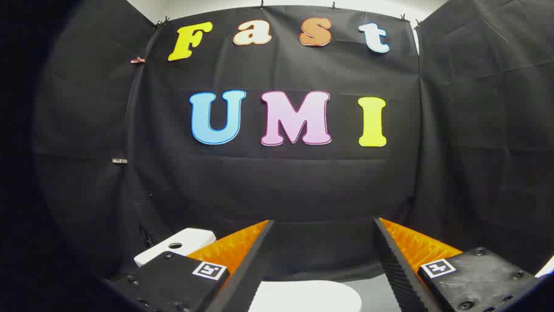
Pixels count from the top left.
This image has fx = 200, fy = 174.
Input: Give me the depth of the point at (x=321, y=43). A rough figure will do. Tell me briefly.
Output: Roughly 39 inches from the viewpoint.
Input: Check whether the distance from the camera to the dark cloth wall near (x=309, y=186) exceeds 85 inches.
Output: no
Input: Range to the point at (x=282, y=268)? A rough figure will do. Tell me briefly.
Output: 43 inches.
Input: What's the range from the camera to the point at (x=427, y=118)? A rough figure will do. Tell me briefly.
Output: Around 35 inches.
